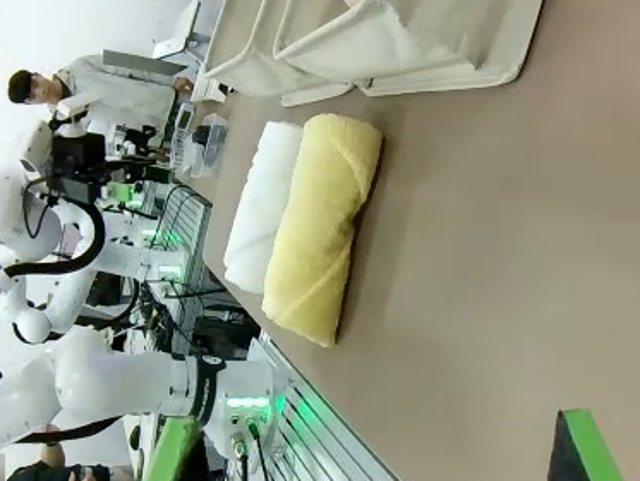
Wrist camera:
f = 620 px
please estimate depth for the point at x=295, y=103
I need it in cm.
89.2cm.
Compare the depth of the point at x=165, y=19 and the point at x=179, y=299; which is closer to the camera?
The point at x=179, y=299.
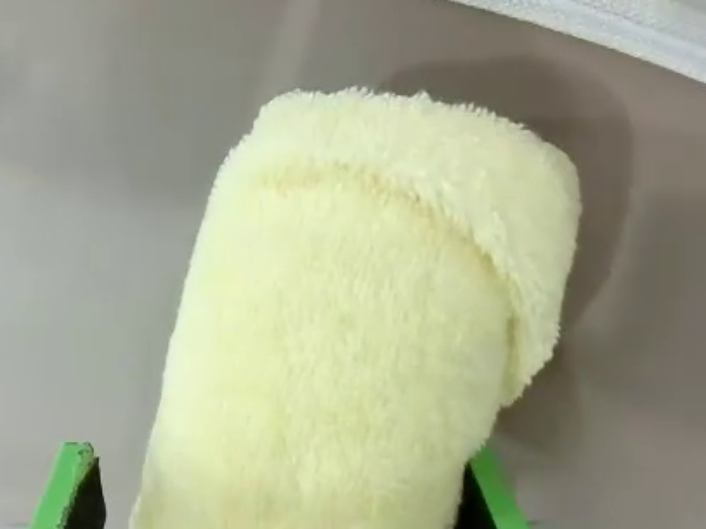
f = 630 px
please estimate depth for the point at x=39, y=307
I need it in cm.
22.6cm.
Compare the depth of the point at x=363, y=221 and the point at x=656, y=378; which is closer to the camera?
The point at x=363, y=221.
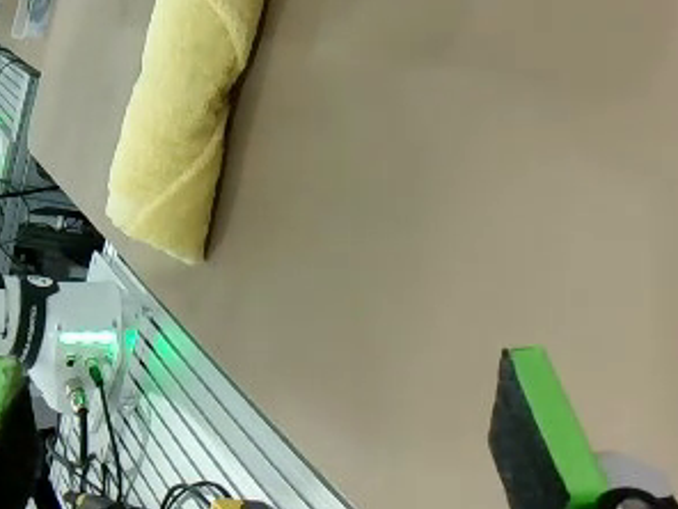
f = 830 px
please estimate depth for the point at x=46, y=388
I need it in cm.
108.0cm.
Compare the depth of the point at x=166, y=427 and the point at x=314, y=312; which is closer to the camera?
The point at x=314, y=312.
